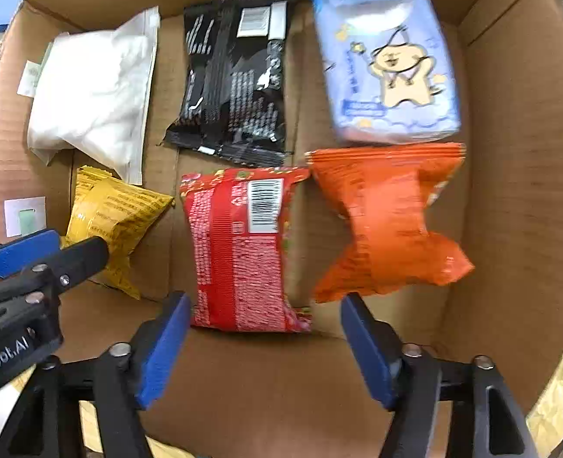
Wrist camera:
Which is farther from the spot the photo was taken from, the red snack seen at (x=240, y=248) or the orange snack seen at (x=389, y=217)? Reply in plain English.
The red snack, by depth.

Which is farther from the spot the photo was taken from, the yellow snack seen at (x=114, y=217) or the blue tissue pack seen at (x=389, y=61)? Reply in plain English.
The yellow snack, by depth.

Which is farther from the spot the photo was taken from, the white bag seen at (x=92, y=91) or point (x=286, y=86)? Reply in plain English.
Point (x=286, y=86), by depth.

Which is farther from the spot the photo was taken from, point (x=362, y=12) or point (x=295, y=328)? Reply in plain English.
Point (x=295, y=328), by depth.

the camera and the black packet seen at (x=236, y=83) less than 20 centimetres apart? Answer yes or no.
Yes.

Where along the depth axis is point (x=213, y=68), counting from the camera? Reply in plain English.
Close to 13.0 centimetres.

